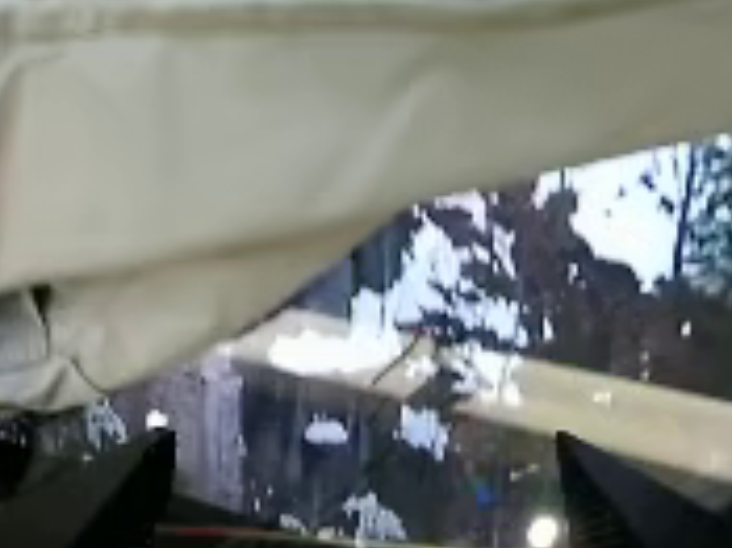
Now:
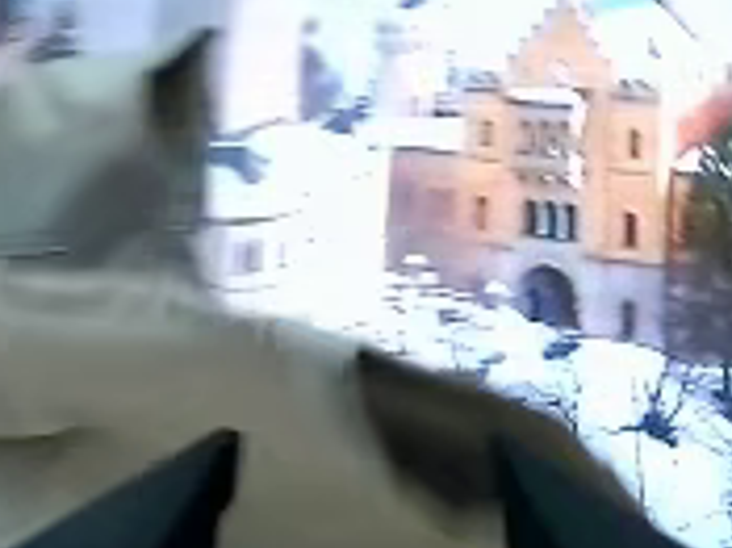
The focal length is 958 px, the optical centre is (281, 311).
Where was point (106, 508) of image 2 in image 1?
on the gripper
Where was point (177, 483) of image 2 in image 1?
on the gripper
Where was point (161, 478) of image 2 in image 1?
on the gripper
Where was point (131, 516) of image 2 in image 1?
on the gripper
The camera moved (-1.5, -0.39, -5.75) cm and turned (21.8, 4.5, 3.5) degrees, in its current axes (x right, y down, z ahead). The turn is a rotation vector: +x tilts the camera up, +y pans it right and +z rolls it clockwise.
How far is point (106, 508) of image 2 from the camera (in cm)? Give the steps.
Match in image 1: it moves with the camera, so can't triangulate
Estimated depth: about 13.0 cm
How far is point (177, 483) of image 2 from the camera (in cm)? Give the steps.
Match in image 1: it moves with the camera, so can't triangulate
Estimated depth: about 13.9 cm
